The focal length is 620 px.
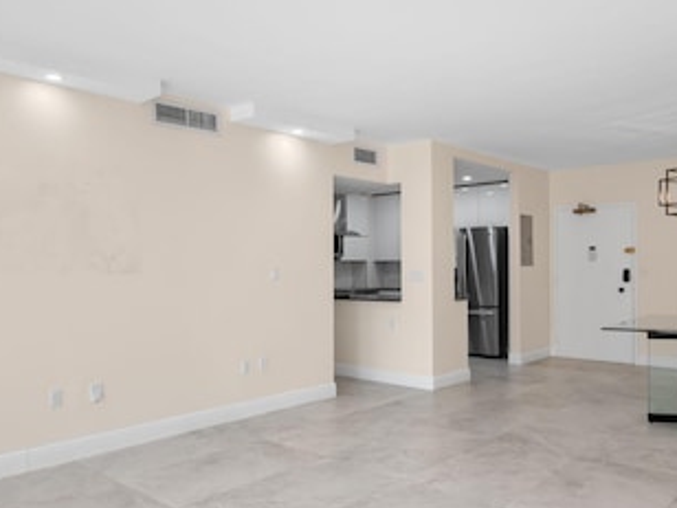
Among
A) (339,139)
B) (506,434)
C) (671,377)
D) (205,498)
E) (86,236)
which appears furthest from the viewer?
(671,377)

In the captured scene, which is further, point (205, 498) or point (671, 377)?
point (671, 377)

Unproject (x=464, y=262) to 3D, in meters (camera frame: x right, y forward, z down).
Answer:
(1.68, 8.85, 0.14)

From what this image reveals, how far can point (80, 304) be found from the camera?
4154mm

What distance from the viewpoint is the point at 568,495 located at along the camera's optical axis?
366 centimetres

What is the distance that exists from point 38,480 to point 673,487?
382 cm

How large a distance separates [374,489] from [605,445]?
200 centimetres

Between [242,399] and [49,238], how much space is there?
2215 millimetres

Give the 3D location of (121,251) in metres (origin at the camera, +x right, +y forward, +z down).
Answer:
(-1.61, 4.42, -0.01)

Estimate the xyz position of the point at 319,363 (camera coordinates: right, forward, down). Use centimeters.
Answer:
(-22, 617, 110)

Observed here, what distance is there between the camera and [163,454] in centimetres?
424

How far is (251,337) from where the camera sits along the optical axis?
17.9ft

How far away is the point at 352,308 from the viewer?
745 cm

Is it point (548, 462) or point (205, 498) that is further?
point (548, 462)

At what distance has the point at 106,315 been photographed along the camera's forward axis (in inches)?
170

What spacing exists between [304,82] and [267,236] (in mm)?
1532

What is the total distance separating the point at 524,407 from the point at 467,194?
4067 mm

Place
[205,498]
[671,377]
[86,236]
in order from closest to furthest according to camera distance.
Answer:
[205,498], [86,236], [671,377]

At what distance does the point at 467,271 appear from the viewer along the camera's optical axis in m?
8.85

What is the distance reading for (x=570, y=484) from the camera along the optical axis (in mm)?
3855

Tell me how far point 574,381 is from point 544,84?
148 inches

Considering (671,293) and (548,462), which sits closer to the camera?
(548,462)

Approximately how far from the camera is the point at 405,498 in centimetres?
355
